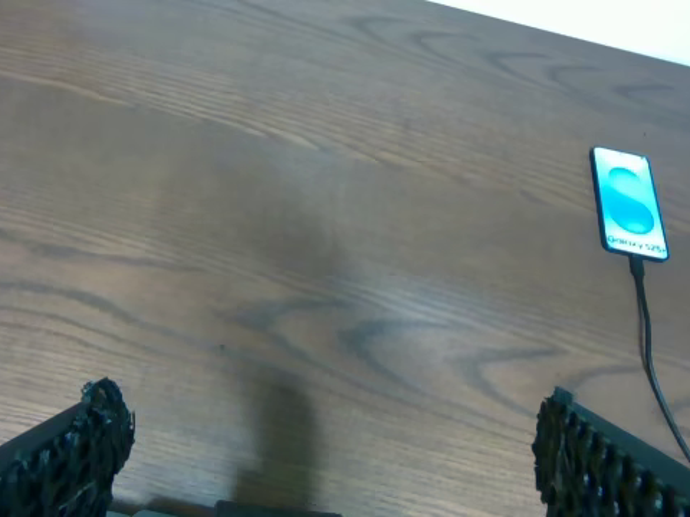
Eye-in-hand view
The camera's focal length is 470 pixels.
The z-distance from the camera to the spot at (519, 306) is 48 centimeters.
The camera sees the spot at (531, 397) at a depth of 43 centimeters.
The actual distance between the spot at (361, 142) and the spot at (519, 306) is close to 25 centimeters.
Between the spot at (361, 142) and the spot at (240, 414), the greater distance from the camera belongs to the spot at (361, 142).
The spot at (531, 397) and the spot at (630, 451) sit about 39 centimeters from each other.
